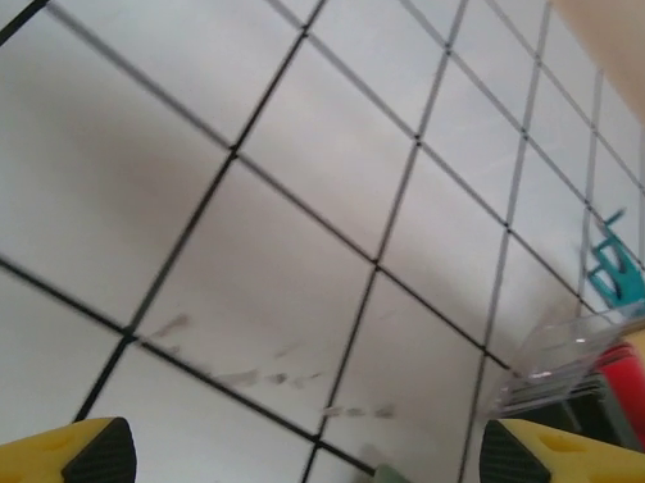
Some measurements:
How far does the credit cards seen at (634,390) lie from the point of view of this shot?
The credit cards seen at (634,390) sits about 307 mm away.
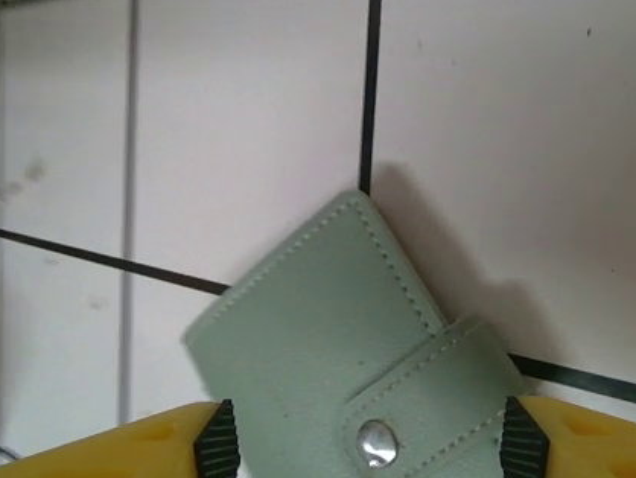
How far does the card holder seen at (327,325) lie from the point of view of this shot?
The card holder seen at (327,325) sits about 147 mm away.
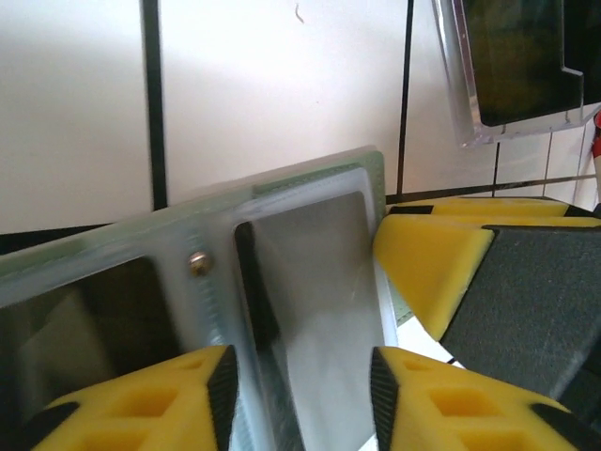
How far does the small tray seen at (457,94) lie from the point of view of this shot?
The small tray seen at (457,94) sits about 171 mm away.
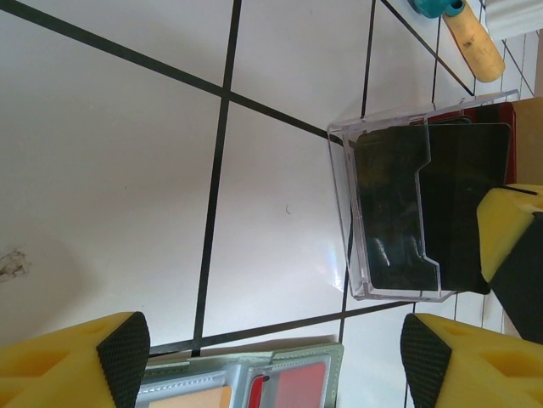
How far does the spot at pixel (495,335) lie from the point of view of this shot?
The spot at pixel (495,335) sits about 75 mm away.
